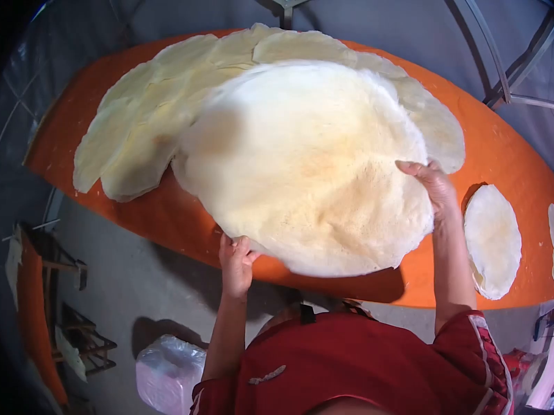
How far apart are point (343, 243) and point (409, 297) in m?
0.295

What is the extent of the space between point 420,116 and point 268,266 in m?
0.666

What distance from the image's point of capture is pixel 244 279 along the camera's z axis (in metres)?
0.362

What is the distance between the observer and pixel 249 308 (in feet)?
3.824

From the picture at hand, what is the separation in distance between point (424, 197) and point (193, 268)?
1.106 metres

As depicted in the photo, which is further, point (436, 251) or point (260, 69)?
point (436, 251)

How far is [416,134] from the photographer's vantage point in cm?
23.5

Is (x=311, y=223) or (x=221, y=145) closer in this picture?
(x=221, y=145)

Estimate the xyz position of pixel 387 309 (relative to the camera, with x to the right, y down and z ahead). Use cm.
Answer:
(60.7, 57.8, 97.7)

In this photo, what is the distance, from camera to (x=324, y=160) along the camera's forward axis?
274 millimetres

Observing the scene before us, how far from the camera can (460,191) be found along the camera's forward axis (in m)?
0.467

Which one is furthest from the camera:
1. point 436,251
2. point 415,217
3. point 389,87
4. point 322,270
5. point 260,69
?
point 322,270

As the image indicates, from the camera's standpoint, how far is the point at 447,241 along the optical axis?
24.0 cm

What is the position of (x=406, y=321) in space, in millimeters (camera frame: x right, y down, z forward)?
(768, 702, 981)

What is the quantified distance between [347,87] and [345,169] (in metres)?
0.123

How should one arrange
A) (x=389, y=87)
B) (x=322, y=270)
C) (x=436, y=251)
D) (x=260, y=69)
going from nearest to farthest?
(x=260, y=69) → (x=389, y=87) → (x=436, y=251) → (x=322, y=270)

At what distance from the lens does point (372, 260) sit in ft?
1.011

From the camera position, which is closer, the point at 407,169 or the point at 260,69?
the point at 260,69

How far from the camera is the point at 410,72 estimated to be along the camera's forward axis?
60.6 cm

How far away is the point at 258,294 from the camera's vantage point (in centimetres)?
111.1

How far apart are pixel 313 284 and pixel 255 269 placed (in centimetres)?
13.1

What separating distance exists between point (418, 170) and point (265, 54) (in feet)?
2.236

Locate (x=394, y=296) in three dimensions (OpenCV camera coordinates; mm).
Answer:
(274, 214, 418)
